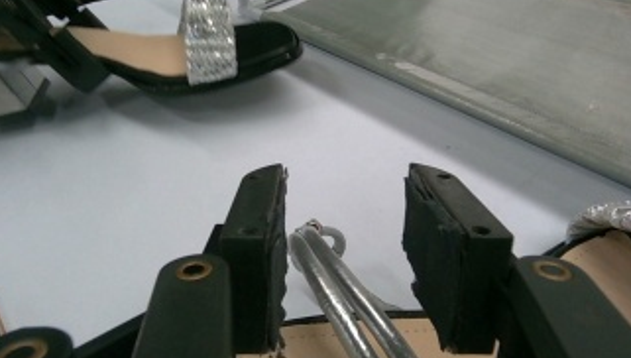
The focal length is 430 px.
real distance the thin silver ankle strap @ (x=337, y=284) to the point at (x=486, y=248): 54 millimeters
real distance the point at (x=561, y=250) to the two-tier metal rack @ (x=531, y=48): 215 millimeters
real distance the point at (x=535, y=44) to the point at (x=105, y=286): 357 millimeters
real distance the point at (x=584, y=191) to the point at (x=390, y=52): 181 millimeters
